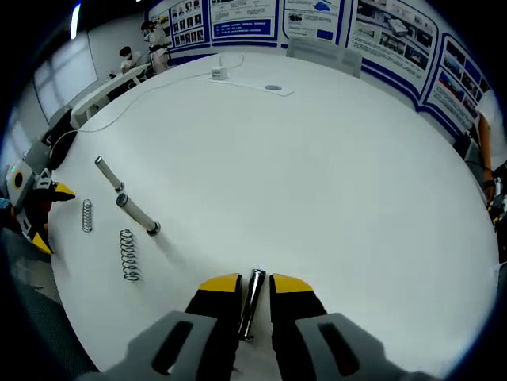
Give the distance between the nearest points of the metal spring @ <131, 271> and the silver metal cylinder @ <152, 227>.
20 mm
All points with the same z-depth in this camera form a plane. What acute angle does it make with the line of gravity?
55 deg
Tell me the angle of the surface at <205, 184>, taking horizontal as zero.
0 deg
